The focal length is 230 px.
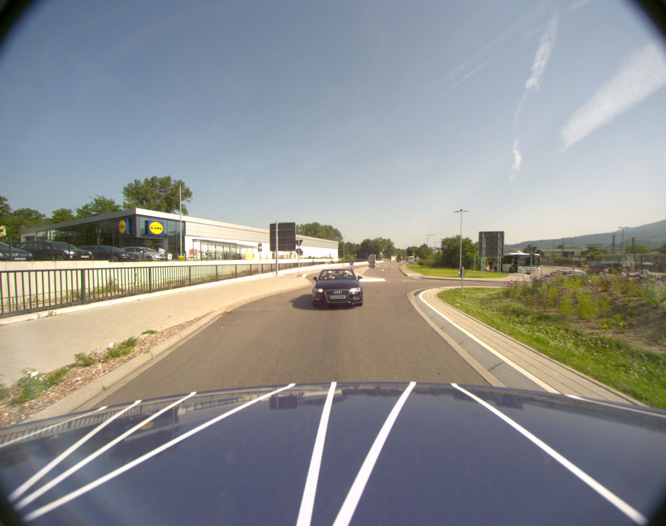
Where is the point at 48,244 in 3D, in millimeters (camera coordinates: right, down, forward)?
(-19030, -1422, 15582)

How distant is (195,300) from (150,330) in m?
4.37

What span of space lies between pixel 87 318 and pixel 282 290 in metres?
8.33

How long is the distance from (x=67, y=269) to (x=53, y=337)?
13302 millimetres

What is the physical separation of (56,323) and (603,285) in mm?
15738

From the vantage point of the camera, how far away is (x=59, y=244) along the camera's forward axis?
53.0 feet

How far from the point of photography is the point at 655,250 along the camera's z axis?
40549 mm

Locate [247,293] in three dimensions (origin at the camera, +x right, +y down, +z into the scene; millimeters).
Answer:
(-4621, 1477, 12436)

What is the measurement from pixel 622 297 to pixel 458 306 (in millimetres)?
4121

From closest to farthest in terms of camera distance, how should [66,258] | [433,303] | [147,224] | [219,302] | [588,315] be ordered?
1. [588,315]
2. [433,303]
3. [219,302]
4. [66,258]
5. [147,224]

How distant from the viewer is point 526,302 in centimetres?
801

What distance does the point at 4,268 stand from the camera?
457 inches

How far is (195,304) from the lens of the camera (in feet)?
29.9

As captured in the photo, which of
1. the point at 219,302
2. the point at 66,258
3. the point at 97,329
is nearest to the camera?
the point at 97,329

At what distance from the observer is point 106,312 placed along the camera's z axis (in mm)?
7619

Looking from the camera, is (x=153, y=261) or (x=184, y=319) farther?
(x=153, y=261)

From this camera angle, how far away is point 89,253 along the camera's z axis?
1544 centimetres

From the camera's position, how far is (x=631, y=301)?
5.78 metres

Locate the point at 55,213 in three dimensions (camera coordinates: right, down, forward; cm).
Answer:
(-6989, -1305, 5870)

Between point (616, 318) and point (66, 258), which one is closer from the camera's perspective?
point (616, 318)

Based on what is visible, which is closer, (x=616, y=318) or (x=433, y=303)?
(x=616, y=318)

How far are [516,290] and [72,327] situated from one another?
15.6 m

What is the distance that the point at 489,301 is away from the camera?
31.7 feet
